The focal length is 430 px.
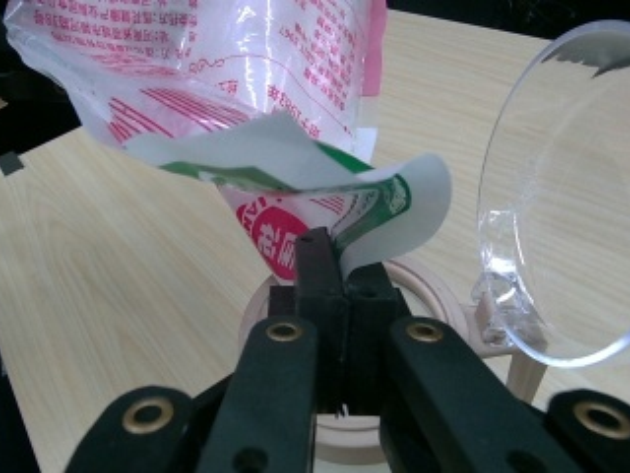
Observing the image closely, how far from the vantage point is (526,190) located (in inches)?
5.45

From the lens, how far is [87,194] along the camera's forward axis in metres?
0.386

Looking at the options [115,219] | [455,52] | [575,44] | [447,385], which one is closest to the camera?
[447,385]

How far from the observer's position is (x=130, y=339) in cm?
26.6

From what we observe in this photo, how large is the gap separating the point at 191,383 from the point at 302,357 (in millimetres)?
199

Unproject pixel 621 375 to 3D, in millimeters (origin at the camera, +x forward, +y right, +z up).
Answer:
(220, 152, -69)

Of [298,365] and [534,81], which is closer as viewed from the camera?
[298,365]

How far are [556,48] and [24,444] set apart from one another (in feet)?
1.232

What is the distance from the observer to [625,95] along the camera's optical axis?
0.114m

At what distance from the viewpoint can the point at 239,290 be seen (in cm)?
28.5

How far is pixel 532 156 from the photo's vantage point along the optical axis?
0.441ft

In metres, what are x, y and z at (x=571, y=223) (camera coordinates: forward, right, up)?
(0.137, 0.080, 0.004)

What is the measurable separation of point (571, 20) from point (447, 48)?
154.6 cm

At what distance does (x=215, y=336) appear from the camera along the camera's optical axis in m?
0.262

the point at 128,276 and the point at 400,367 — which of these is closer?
the point at 400,367

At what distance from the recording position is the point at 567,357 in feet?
0.341

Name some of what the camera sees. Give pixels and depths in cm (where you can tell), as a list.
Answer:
- round jar [349, 432]: 12.7 cm
- plastic bag [270, 119]
- clear hinged lid [595, 198]
